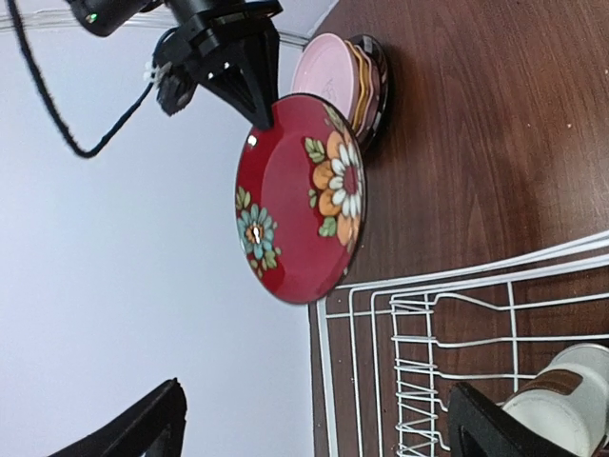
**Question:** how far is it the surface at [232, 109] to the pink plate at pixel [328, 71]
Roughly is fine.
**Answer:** 0.30 metres

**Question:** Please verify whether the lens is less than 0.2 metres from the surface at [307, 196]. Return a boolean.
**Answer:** False

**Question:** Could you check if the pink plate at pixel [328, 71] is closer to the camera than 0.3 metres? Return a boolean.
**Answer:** False

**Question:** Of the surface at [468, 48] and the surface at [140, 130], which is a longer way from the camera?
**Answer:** The surface at [140, 130]

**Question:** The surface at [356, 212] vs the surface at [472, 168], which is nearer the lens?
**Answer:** The surface at [356, 212]

